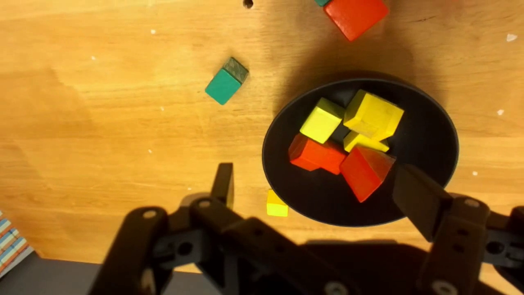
To separate the red block at column 366, row 165 from the green block at column 224, row 85 by inserting the gripper between them, on which side of the red block at column 366, row 165 does it enter in the image, right or left?
Answer: Left
Which direction, left or right, would a camera pan that heads away from the red block at column 366, row 165?
Answer: Left
From the camera's view, the space between the green block at column 224, row 85 and the little yellow block at column 373, row 116 lies on which side of the green block at column 224, row 85, right or left?
Answer: Right
If this photo were turned upside down, which would then appear higher in it: the red block at column 366, row 165 or the little yellow block at column 373, row 116?
Answer: The red block
